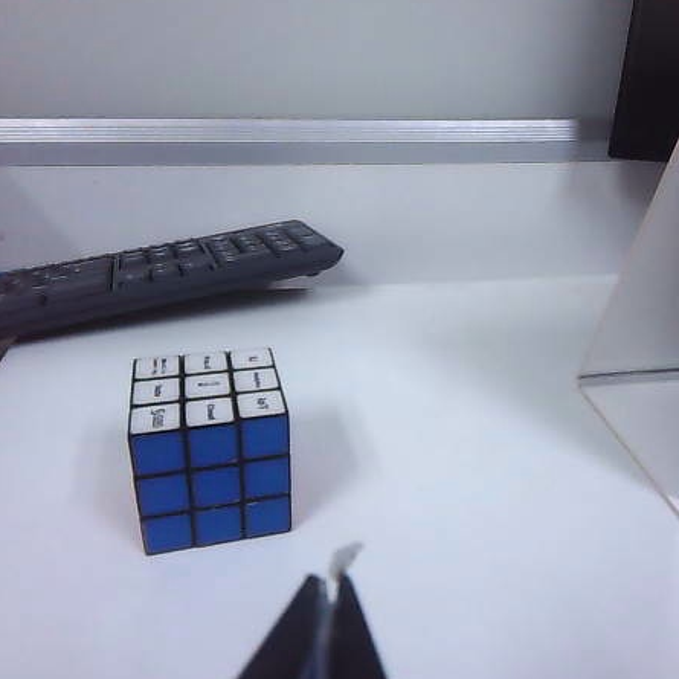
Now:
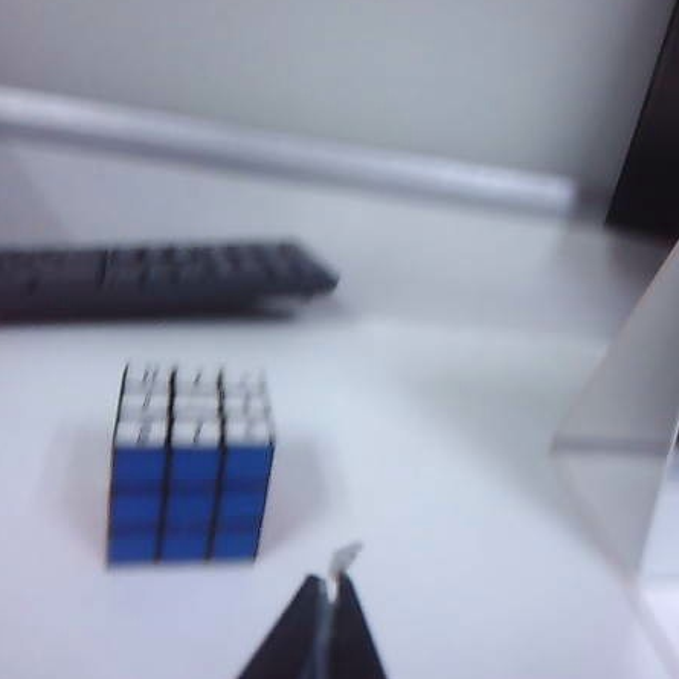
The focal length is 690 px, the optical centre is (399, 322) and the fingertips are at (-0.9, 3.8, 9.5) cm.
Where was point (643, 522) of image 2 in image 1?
[675, 441]
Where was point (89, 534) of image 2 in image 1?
[125, 525]
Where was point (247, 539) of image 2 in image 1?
[280, 512]
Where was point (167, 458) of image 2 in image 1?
[183, 444]
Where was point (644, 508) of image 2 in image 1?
[677, 429]
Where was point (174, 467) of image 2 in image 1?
[193, 453]
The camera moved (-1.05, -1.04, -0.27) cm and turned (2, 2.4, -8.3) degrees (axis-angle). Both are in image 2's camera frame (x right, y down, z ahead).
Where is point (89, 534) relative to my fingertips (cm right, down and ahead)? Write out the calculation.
Match in image 1: (125, 525)
Lens distortion: small
Corrected for the turn = (125, 525) rotated by (-2, -2.4, 8.3) degrees = (59, 510)
Parallax in x = 59 - 89 = -30 px
Pixels from centre = 59 - 399 = -340 px
Depth = (focal length * move right - pixels from centre * move ahead) / parallax = (690 * (-1.05) - (-340) * (-0.27)) / (-30) = (-724.5 - 91.8) / (-30) = -816.3 / (-30) = 27.2 cm
Right of the camera = (x - centre x) * depth / focal length = (89 - 399) * 27.2 / 690 = -12.2 cm
Down from the camera = (y - centre y) * depth / focal length = (534 - 322) * 27.2 / 690 = 8.4 cm
Offset = (right, down, depth) - fingertips = (-12.2, 8.4, 27.2) - (-0.9, 3.8, 9.5) = (-11.3, 4.6, 17.7) cm
Between the fingers? no
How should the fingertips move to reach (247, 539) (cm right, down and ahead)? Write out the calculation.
Match in image 1: (280, 512)
Lens distortion: small
Corrected for the turn = (280, 512) rotated by (-2, -2.4, 8.3) degrees = (220, 518)
Parallax in x = 220 - 247 = -27 px
Pixels from centre = 220 - 399 = -179 px
Depth = (focal length * move right - pixels from centre * move ahead) / parallax = (690 * (-1.05) - (-179) * (-0.27)) / (-27) = (-724.5 - 48.33) / (-27) = -772.83 / (-27) = 28.6 cm
Right of the camera = (x - centre x) * depth / focal length = (247 - 399) * 28.6 / 690 = -6.3 cm
Down from the camera = (y - centre y) * depth / focal length = (539 - 322) * 28.6 / 690 = 9.0 cm
Offset = (right, down, depth) - fingertips = (-6.3, 9.0, 28.6) - (-0.9, 3.8, 9.5) = (-5.4, 5.2, 19.1) cm
Between the fingers? no
